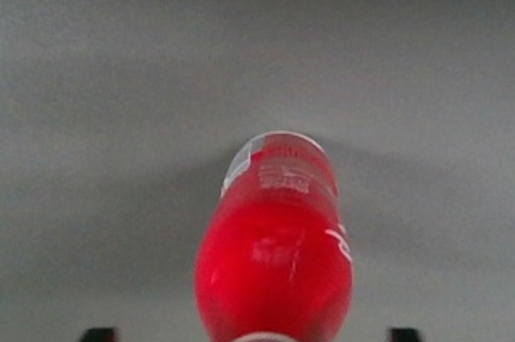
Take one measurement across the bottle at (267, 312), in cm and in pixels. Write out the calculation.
Actual size ≈ 4.1 cm
Opposite edges: (200, 312), (346, 312)
Apparent size = 346 - 200 = 146 px
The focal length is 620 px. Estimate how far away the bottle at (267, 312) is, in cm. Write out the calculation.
Distance from the camera = focal length * actual size / apparent size = 620 * 4.1 / 146 = 17.4 cm
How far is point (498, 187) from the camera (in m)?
0.305
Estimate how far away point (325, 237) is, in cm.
18.3
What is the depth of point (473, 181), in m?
0.304
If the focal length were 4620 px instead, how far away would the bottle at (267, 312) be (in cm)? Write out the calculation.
Distance from the camera = focal length * actual size / apparent size = 4620 * 4.1 / 146 = 129.7 cm
